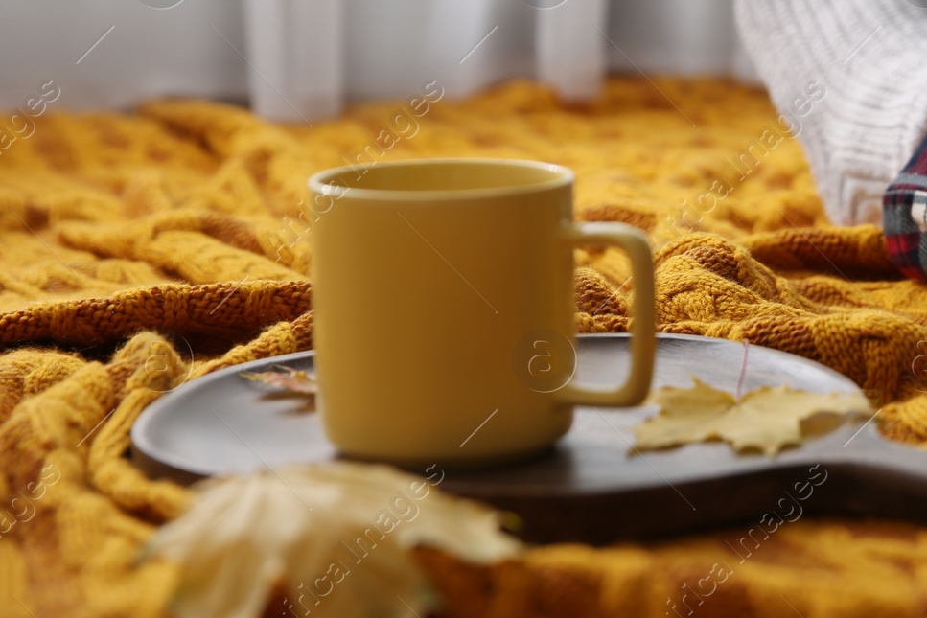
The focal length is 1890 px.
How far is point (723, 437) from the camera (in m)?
0.61
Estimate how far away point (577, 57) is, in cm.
159.1
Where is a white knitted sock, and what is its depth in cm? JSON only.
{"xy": [838, 26], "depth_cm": 123.9}
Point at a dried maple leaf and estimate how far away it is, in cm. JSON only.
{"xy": [318, 549], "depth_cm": 53.0}
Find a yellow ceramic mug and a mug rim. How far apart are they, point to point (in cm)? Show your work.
Yellow ceramic mug: at (457, 309), depth ≈ 58.0 cm
Mug rim: at (450, 194), depth ≈ 58.1 cm
Gap across the image ≈ 3.6 cm
Depth gap = 58.1 - 58.0 = 0.1 cm
Total distance = √(gap across the image² + depth gap²) = √(3.6² + 0.1²) = 3.6 cm
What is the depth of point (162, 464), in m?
0.59
